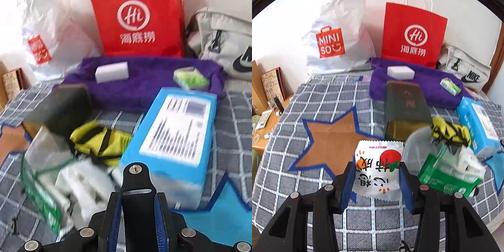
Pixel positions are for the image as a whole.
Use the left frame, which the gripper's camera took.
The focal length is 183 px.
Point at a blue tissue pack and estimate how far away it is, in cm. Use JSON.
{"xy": [178, 139], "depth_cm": 19.6}
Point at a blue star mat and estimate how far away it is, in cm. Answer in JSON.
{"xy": [225, 216], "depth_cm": 18.1}
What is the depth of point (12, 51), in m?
0.653
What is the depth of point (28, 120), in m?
0.266
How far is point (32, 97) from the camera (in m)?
0.460
